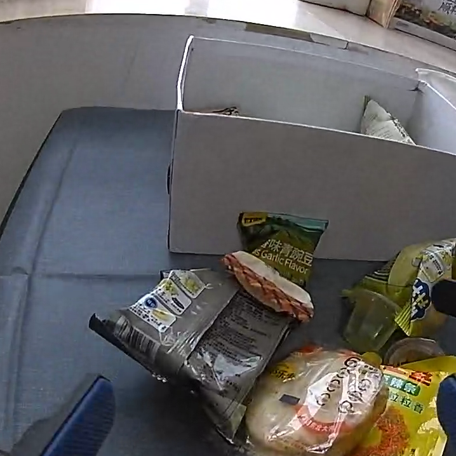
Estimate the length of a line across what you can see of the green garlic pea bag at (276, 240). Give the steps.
Actual size: about 6.0 cm
Opposite edges: (237, 227), (313, 254)
Size in pixels = sqrt((313 - 237)^2 + (254 - 227)^2) = 81 px
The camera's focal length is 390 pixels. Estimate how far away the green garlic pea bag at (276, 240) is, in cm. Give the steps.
Distance from the camera = focal length * actual size / size in pixels = 390 * 6.0 / 81 = 28.9 cm
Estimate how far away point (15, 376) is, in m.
0.20
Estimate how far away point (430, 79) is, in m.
0.44
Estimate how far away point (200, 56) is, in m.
0.37
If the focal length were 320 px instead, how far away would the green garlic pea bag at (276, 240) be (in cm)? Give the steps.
Distance from the camera = focal length * actual size / size in pixels = 320 * 6.0 / 81 = 23.7 cm
